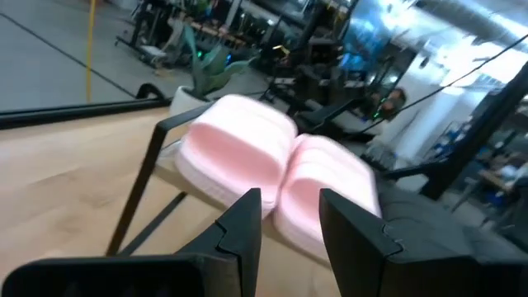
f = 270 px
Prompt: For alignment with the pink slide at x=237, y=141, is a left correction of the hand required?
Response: Yes.

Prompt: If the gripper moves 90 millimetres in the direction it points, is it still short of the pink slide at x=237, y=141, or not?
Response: Yes.

